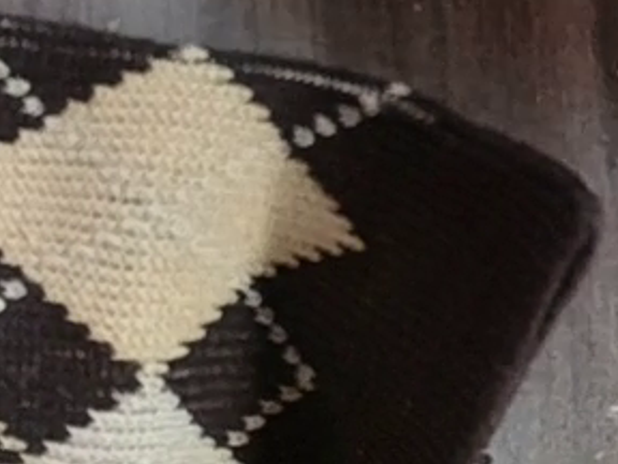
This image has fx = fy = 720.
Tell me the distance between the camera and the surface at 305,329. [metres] 0.089 m.
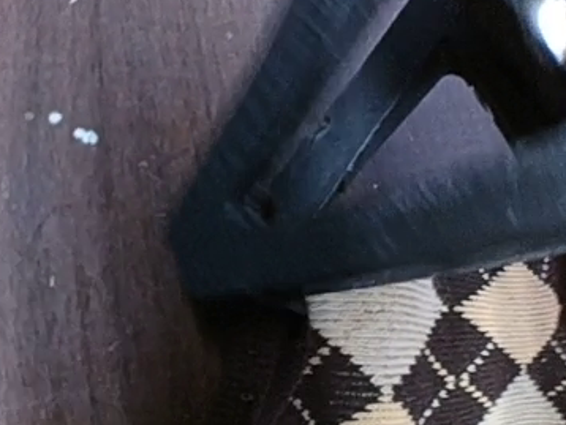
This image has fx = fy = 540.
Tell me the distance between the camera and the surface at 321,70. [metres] 0.072 m.
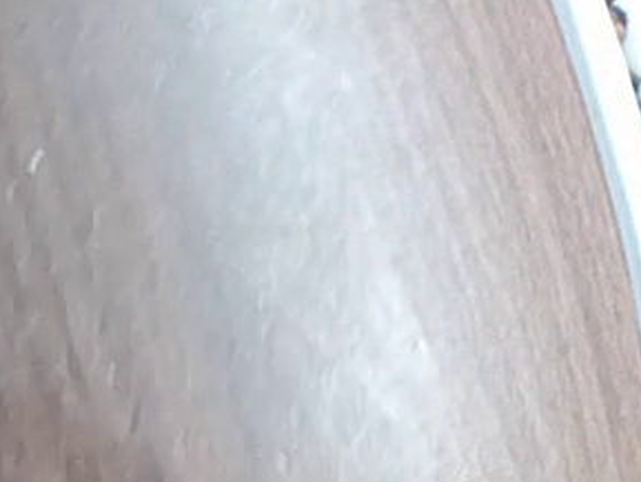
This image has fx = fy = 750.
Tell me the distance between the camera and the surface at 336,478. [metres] 0.141 m.
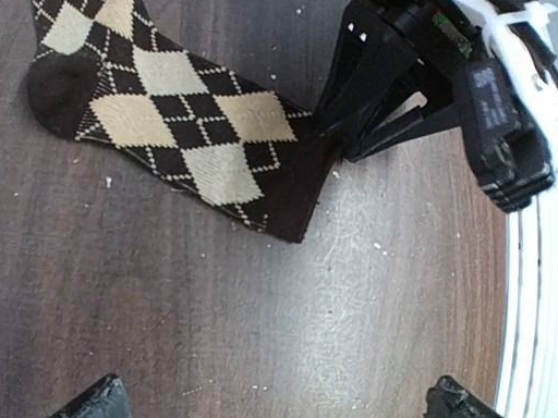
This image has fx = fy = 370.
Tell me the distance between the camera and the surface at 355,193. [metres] 0.222 m.
